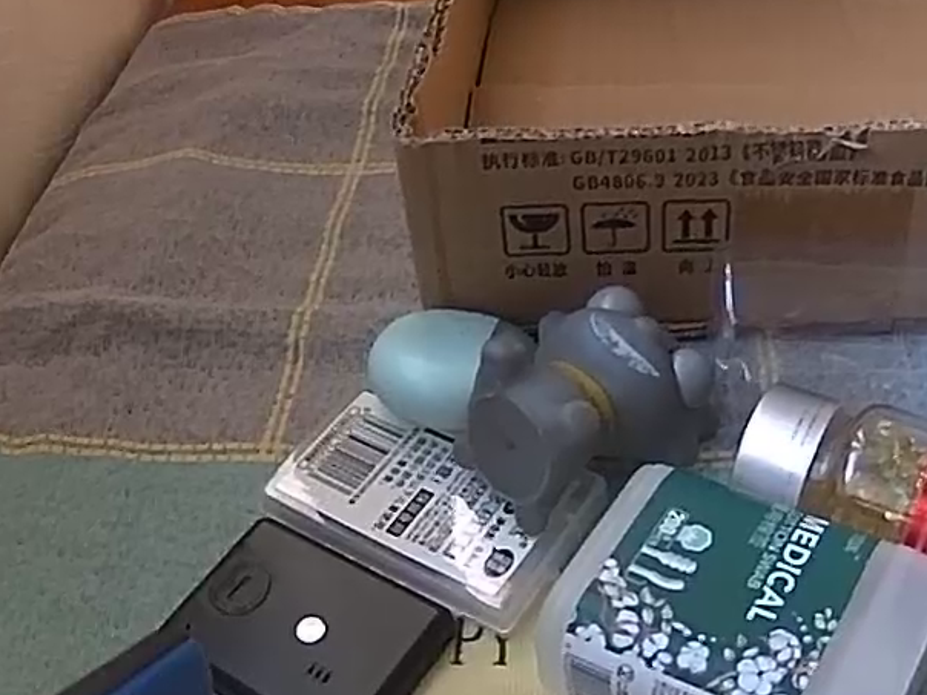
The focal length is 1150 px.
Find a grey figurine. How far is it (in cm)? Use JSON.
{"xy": [602, 384], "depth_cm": 30.4}
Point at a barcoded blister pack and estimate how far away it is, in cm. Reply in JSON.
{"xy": [381, 488], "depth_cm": 31.9}
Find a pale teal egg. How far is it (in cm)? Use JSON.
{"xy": [424, 362], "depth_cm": 32.5}
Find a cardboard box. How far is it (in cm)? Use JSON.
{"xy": [662, 72], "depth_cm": 47.4}
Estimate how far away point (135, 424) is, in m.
0.35
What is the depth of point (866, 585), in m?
0.25
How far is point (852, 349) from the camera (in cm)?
31.6
